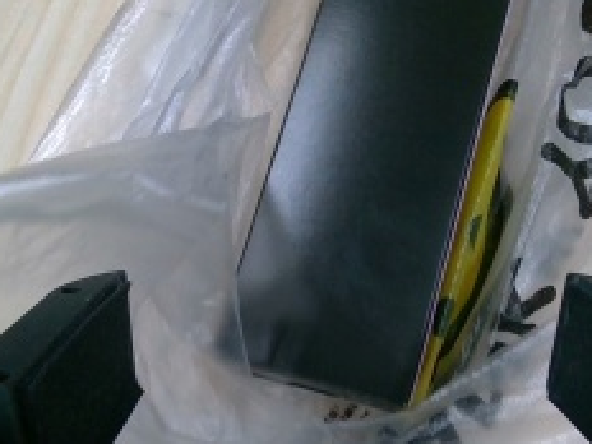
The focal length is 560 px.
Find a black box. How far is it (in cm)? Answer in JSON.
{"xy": [376, 190], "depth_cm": 15.2}
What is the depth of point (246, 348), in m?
0.153
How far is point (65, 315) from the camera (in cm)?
8.5
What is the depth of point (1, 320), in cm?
21.3
